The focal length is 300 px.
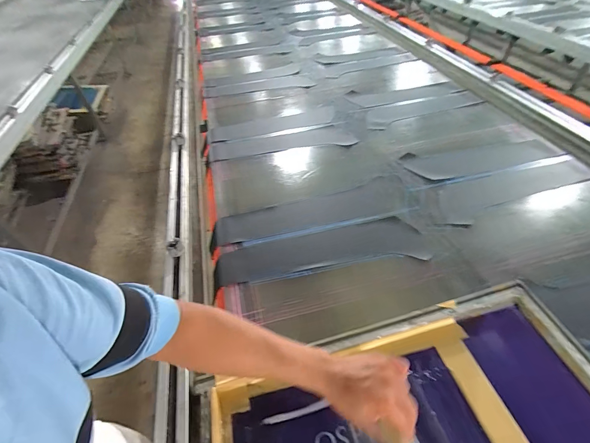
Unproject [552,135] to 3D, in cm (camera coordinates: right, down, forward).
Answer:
(86.8, -28.9, 101.3)

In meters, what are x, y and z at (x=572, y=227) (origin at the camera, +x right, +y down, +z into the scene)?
(0.687, 0.015, 0.743)

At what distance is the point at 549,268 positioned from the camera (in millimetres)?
664

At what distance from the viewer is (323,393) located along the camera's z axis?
386mm

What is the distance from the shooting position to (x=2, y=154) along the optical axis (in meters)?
1.424

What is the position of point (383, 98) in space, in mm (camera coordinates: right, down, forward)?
(379, -521, 1278)

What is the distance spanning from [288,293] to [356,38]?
2.034 metres

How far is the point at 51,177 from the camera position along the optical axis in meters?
2.099

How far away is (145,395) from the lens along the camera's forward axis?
1.240 meters

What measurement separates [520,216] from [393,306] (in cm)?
43.4

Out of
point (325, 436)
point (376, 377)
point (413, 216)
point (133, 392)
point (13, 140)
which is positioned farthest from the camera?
point (13, 140)

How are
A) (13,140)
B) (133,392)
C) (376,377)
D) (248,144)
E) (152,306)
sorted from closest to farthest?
1. (152,306)
2. (376,377)
3. (248,144)
4. (133,392)
5. (13,140)

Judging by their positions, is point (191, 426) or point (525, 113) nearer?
point (191, 426)

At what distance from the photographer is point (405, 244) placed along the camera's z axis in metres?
0.735

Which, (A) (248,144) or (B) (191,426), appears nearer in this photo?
(B) (191,426)

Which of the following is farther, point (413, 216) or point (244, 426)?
point (413, 216)

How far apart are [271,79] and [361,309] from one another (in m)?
1.325

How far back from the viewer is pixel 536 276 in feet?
2.145

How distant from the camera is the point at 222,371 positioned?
1.214 ft

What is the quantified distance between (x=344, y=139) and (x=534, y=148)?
0.608m

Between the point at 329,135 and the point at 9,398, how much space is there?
1.057 metres

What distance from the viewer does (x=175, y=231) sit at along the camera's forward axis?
82.7 cm

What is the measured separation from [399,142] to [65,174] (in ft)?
7.390
